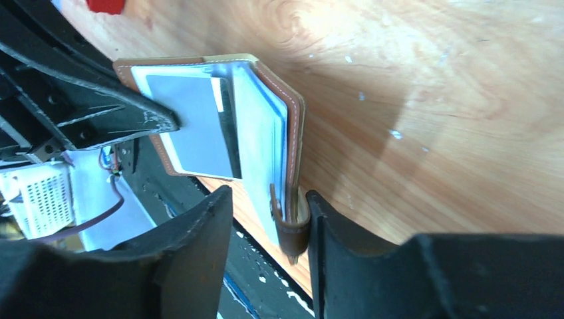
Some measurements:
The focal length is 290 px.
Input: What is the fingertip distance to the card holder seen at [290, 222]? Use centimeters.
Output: 2.7
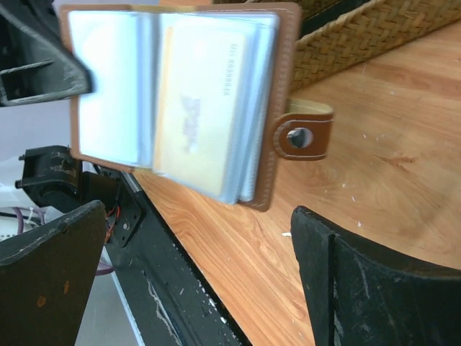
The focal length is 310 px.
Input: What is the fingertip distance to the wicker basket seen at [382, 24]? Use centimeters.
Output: 20.9
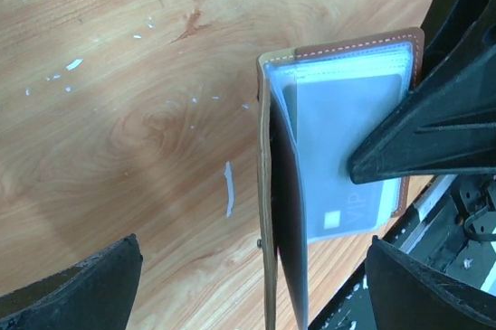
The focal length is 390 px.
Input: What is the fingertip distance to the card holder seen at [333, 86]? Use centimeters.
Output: 7.4
